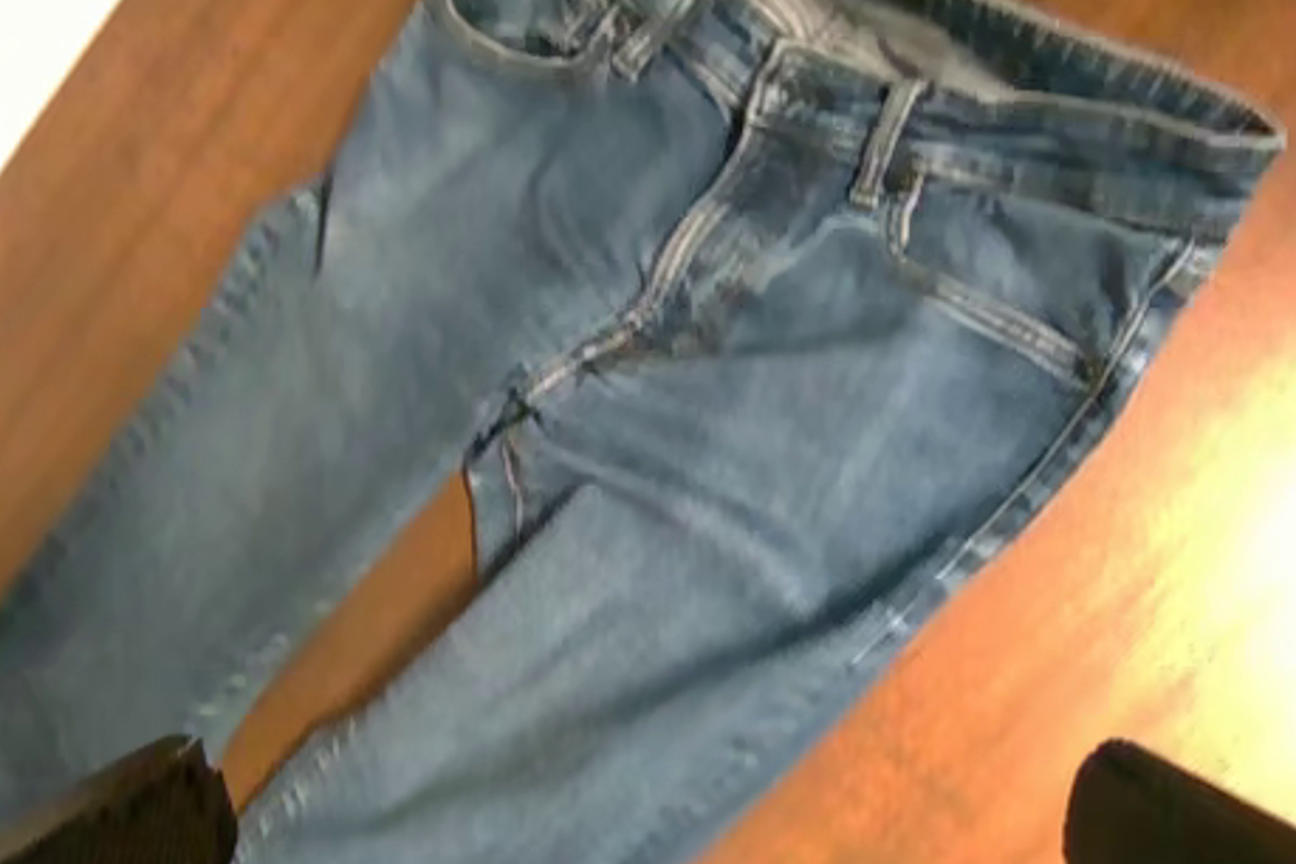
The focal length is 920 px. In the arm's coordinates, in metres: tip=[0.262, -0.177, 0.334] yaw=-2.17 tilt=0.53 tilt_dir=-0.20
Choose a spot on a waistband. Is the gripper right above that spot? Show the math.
Waistband: pixel (1088, 128)
Where the gripper would land: (808, 565)
Offset right in the picture ≈ 0.116 m
Offset up in the picture ≈ 0.181 m
Picture right, in the arm's axes = (cos(yaw), sin(yaw)) = (cos(-2.17), sin(-2.17)) = (-0.564, -0.826)
Picture up, in the arm's axes = (-sin(yaw), cos(yaw)) = (0.826, -0.564)
Move = offset right × picture right + offset up × picture up = 0.116 × (-0.564, -0.826) + 0.181 × (0.826, -0.564) = (0.084, -0.198) m
New position = tip + move = (0.262, -0.177) + (0.084, -0.198) = (0.346, -0.375) m
Length of the move = √(0.084² + (-0.198)²) = 0.215 m
Lined up (within 0.02 m)? 0.215 ≥ 0.02, so no
